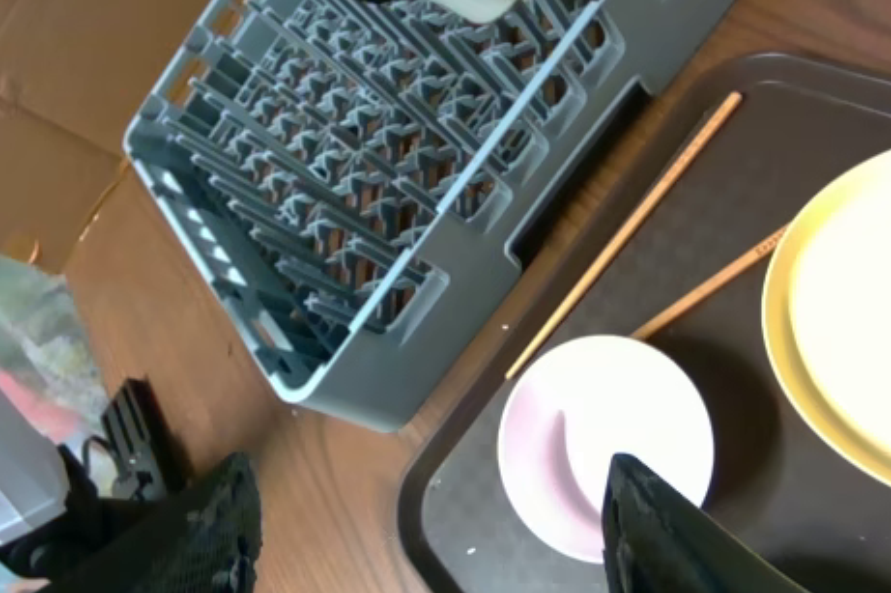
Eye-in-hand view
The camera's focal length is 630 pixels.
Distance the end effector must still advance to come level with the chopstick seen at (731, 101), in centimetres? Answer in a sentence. The forward offset of the chopstick seen at (731, 101) from the gripper's fingertips along the gripper's axis is 34.2 cm.
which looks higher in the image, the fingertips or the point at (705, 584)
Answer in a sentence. In the image, the fingertips appear higher than the point at (705, 584).
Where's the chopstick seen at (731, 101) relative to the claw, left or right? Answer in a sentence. The chopstick seen at (731, 101) lies to the gripper's right.
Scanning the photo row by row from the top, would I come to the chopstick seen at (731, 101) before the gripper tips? Yes.
